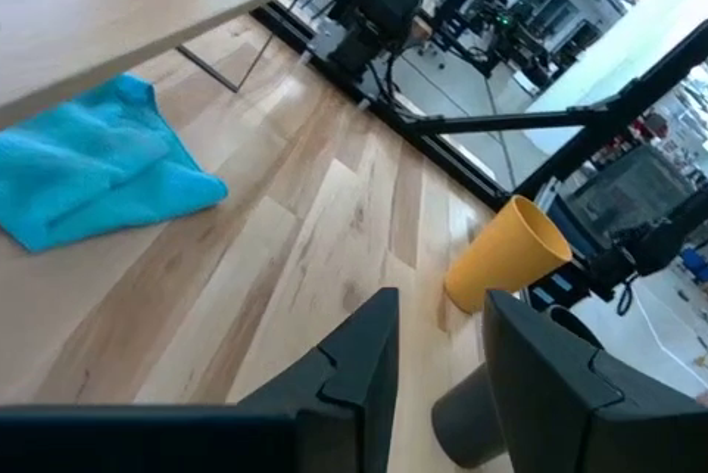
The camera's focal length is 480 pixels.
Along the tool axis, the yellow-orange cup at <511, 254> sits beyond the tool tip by 344 mm.
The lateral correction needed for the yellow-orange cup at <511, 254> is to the right.
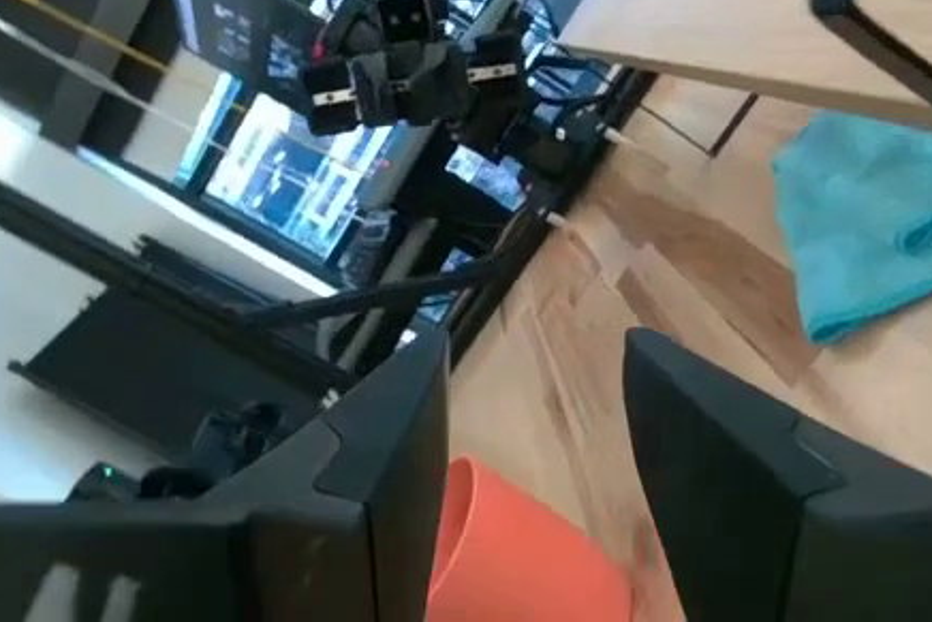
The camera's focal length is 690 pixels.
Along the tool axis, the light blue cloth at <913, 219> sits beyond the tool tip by 192 mm.
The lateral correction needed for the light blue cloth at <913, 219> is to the right.
